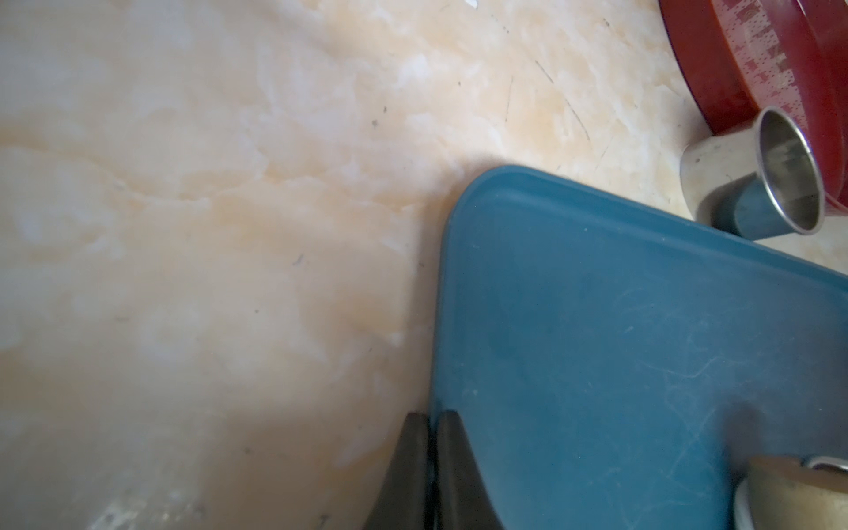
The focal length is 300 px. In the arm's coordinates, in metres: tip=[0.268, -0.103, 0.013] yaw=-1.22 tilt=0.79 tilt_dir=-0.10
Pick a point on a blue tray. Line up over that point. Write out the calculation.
Blue tray: pixel (643, 345)
Spot straight below the gripper: (429, 430)
Error right in the image ≈ 0.106 m
Error up in the image ≈ 0.023 m
Image right, in the arm's axes = (cos(yaw), sin(yaw)) = (cos(-1.22), sin(-1.22)) = (0.344, -0.939)
Image up, in the arm's axes = (-sin(yaw), cos(yaw)) = (0.939, 0.344)
Move = error right * image right + error up * image up = 0.106 * (0.344, -0.939) + 0.023 * (0.939, 0.344) = (0.058, -0.092) m
Goal = tip + move = (0.268, -0.103) + (0.058, -0.092) = (0.326, -0.195) m
Distance to move = sqrt(0.058^2 + (-0.092)^2) = 0.109 m
Lined up before moving (within 0.02 m)? 0.109 >= 0.02, so no
